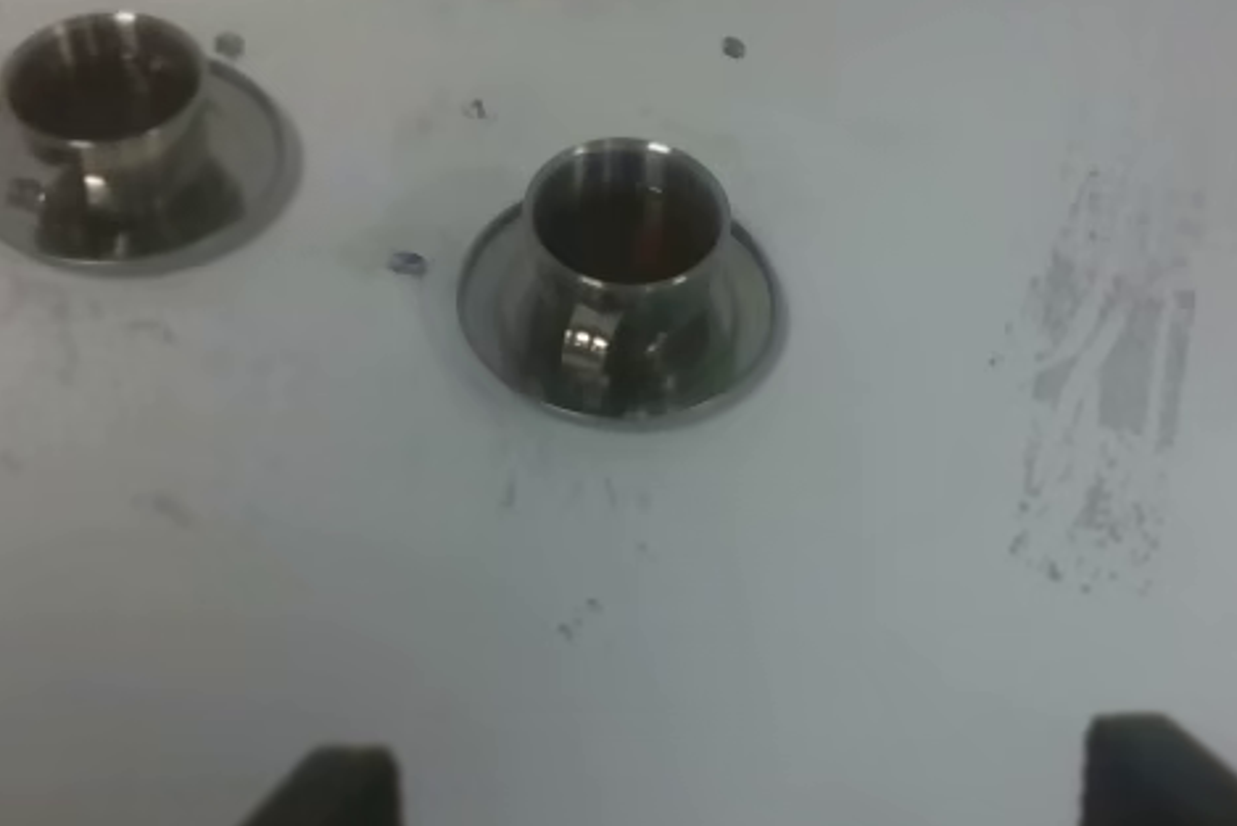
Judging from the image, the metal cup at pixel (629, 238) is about 8.0 cm long.
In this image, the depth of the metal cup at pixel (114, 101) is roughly 48.3 cm.
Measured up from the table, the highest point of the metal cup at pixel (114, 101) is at 4.2 cm.
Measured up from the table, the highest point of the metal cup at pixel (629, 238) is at 4.5 cm.
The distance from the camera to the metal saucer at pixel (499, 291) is 46.2 cm.
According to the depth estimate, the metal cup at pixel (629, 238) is 46.5 cm from the camera.
